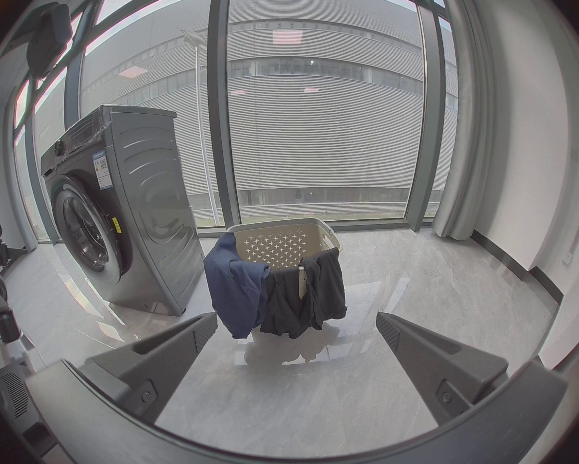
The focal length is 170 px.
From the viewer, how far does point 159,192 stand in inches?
21.32

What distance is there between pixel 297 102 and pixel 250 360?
52.57 inches

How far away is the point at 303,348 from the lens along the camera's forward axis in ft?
1.80

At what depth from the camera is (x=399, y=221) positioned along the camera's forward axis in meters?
1.31

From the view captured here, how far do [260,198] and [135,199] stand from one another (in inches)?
33.31

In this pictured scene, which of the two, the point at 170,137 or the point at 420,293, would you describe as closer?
the point at 170,137

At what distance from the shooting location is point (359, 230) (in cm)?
128.9

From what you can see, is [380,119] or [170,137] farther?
[380,119]

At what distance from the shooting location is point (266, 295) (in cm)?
45.6

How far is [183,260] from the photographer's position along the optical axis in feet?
2.32

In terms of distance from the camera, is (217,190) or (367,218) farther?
(367,218)

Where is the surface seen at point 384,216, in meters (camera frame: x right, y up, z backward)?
(0.823, 0.131, -1.346)

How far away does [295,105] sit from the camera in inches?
36.04

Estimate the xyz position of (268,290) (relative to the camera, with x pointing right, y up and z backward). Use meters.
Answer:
(-0.059, -0.163, -0.457)

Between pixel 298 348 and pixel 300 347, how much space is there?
0.01m

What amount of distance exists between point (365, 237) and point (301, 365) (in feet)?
3.20

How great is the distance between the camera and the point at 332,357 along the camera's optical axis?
510mm

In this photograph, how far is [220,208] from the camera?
3.963 ft

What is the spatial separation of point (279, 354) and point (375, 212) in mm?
1249

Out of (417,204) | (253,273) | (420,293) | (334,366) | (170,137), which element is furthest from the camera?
(417,204)

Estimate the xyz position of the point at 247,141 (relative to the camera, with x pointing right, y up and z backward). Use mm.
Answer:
(-271, 586, -1010)

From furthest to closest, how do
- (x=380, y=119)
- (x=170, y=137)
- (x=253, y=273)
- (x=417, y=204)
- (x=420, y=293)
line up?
(x=417, y=204)
(x=380, y=119)
(x=420, y=293)
(x=170, y=137)
(x=253, y=273)

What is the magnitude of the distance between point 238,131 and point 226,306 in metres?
1.02
